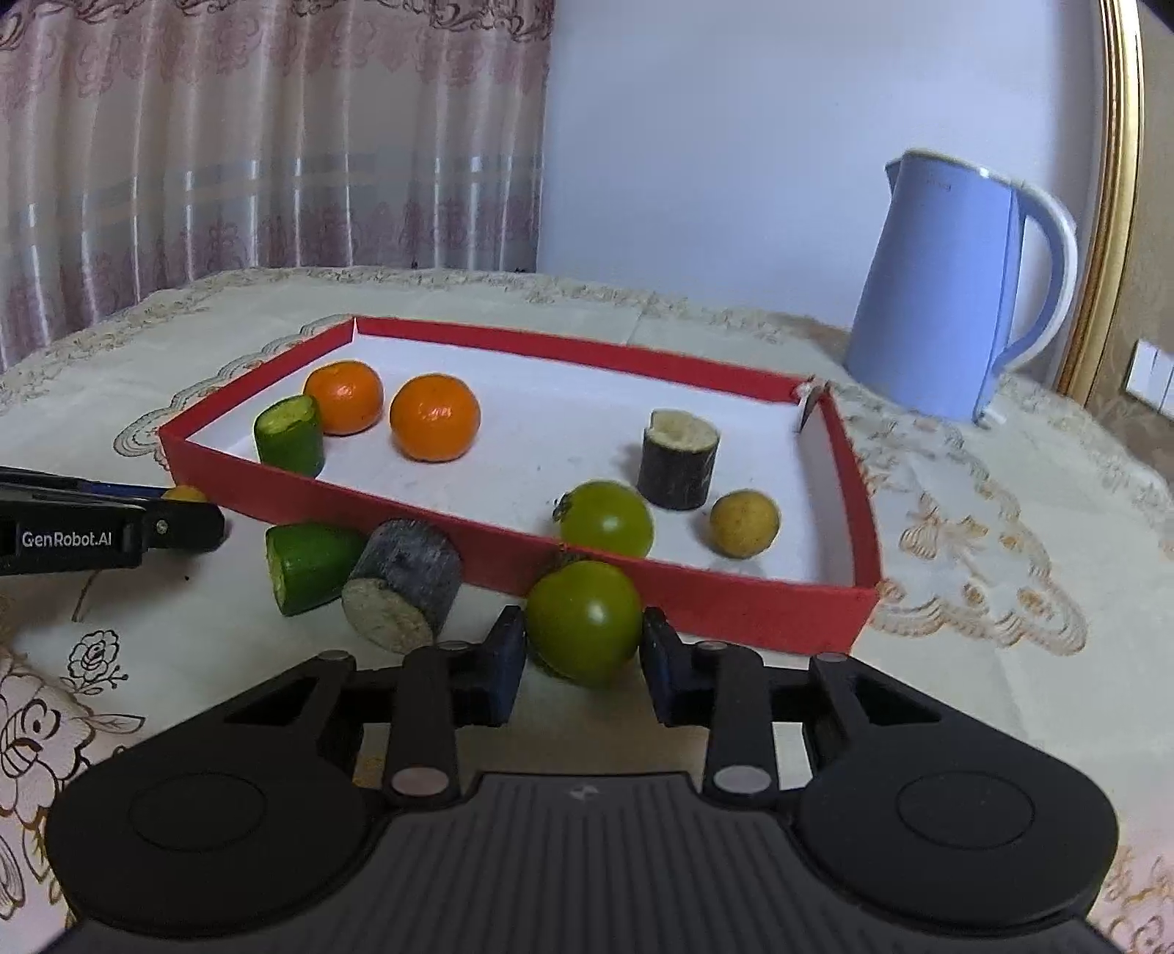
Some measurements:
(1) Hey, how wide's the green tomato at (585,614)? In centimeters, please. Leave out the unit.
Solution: 3.1
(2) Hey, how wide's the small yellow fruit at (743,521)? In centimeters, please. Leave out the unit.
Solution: 3.0
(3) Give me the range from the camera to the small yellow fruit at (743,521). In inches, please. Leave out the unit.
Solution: 8.4
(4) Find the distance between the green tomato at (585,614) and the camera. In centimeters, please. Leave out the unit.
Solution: 13.1
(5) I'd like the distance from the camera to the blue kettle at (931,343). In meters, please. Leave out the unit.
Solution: 0.390
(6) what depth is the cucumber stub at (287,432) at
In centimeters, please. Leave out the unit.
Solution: 22.0
